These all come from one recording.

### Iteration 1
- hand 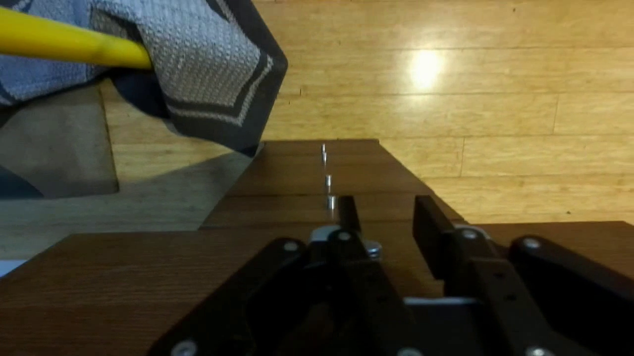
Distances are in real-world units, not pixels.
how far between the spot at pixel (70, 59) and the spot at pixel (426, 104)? 93.0 cm.
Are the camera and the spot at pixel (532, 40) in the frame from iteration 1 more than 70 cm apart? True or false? True.
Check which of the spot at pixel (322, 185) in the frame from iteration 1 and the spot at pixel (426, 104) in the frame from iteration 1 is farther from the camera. The spot at pixel (426, 104) in the frame from iteration 1.

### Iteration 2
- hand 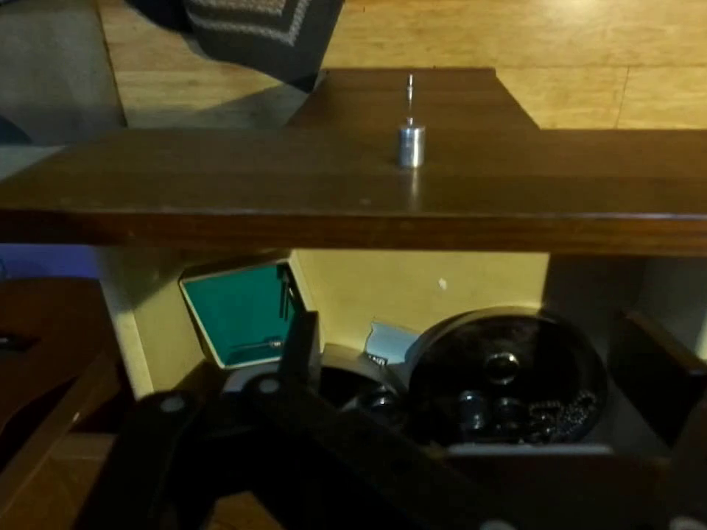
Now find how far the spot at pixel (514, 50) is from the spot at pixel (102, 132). 97.2 cm.
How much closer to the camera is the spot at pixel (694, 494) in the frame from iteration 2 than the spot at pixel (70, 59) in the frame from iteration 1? 56.8 cm.
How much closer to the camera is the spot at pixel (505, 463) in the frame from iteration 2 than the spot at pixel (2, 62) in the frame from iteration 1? 95.7 cm.
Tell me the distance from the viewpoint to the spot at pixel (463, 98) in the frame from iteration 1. 114.6 cm.
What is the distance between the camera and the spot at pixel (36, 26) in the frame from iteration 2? 121.3 cm.
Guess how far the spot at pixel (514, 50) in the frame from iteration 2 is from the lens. 114.5 cm.
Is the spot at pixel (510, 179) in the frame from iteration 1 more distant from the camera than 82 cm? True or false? True.
